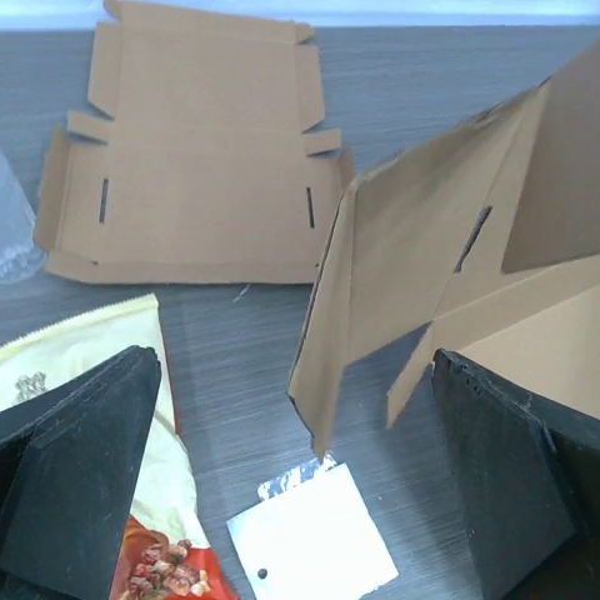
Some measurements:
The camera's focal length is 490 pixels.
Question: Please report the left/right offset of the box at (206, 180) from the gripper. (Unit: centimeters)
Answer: I'd say 9.2 cm left.

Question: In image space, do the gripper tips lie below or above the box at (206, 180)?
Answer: In the camera image, the gripper tips are below the box at (206, 180).

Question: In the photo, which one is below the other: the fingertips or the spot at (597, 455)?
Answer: In the photo, the spot at (597, 455) is below the fingertips.

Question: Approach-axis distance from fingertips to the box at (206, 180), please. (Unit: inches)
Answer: Looks like 12.6 in.

